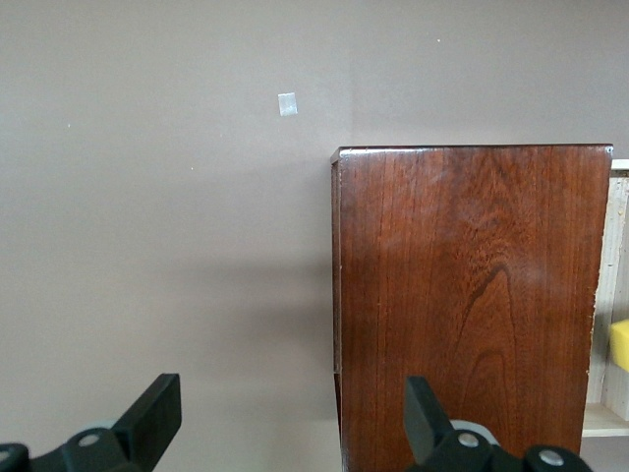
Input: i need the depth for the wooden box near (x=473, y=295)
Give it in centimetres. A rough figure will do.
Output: Somewhere near 37 cm.
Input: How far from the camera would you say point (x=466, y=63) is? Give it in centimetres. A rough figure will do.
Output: 54 cm or so.
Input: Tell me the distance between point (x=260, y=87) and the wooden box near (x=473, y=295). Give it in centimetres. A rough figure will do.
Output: About 39 cm.
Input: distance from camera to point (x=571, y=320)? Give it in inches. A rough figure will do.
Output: About 15 in.
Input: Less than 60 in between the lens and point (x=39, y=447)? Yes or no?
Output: yes
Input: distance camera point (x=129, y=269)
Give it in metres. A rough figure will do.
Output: I'd estimate 0.58 m.
